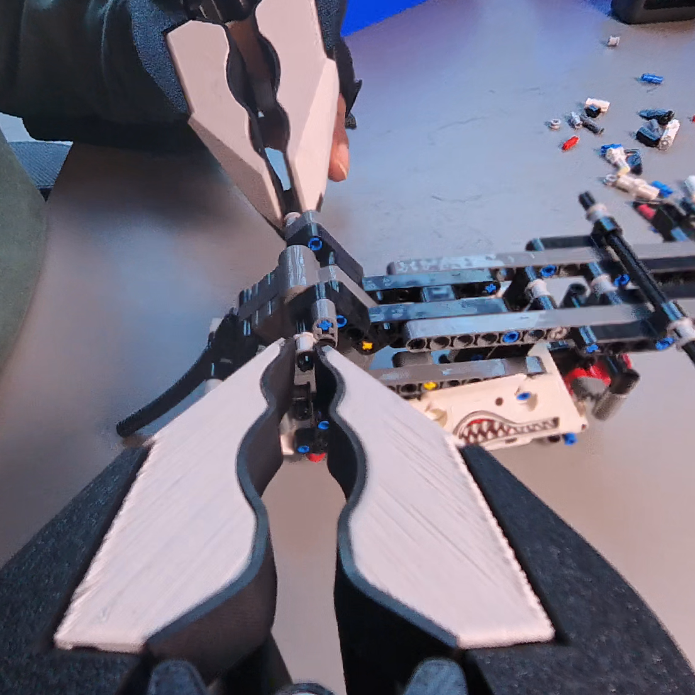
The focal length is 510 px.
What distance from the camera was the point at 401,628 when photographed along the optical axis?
0.06 meters

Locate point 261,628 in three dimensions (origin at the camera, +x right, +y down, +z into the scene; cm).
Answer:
(-1.3, 4.2, 7.1)

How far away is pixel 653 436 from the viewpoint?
0.23 metres

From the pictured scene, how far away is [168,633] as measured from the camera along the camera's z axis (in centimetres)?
5.9

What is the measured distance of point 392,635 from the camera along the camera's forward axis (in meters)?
0.07

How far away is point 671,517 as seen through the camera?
205 millimetres

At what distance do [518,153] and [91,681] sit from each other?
15.93 inches

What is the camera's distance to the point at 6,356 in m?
0.25

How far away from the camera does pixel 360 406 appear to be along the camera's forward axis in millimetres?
107

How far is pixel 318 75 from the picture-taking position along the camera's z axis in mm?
206

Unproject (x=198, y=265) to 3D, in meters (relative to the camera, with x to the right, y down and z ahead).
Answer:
(-0.091, -0.046, 0.303)

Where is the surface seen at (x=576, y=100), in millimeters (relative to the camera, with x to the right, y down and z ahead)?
(178, -190, 441)

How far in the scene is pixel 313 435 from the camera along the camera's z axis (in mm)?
181
